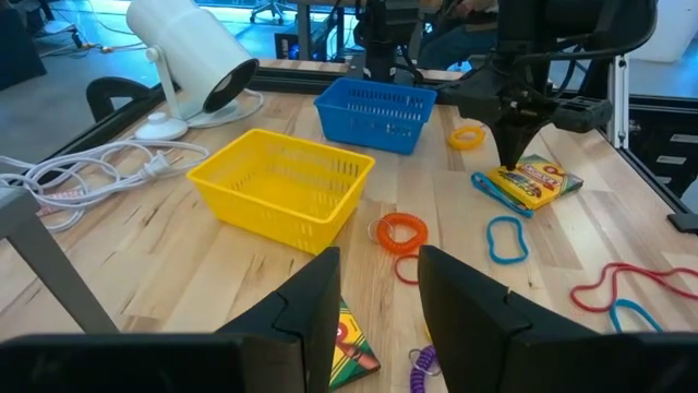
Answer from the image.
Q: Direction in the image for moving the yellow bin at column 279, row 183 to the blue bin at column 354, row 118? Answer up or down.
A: Up.
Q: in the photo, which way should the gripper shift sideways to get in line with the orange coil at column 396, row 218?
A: Right.
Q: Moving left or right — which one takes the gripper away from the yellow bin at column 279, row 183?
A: Right.
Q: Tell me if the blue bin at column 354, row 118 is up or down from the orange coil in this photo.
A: Up.
